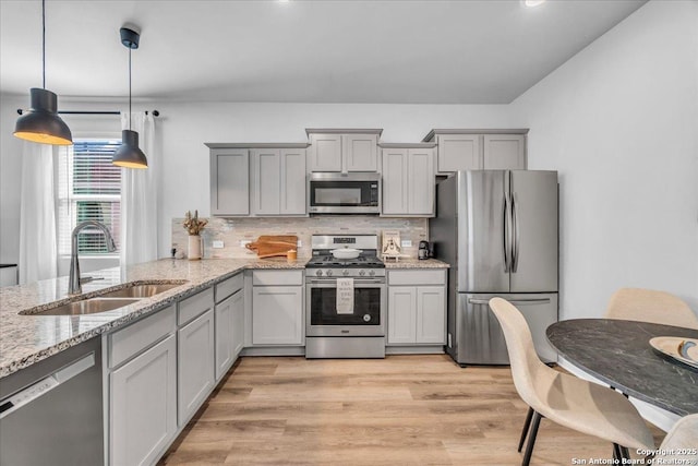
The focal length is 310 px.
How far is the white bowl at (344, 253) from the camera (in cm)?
348.2
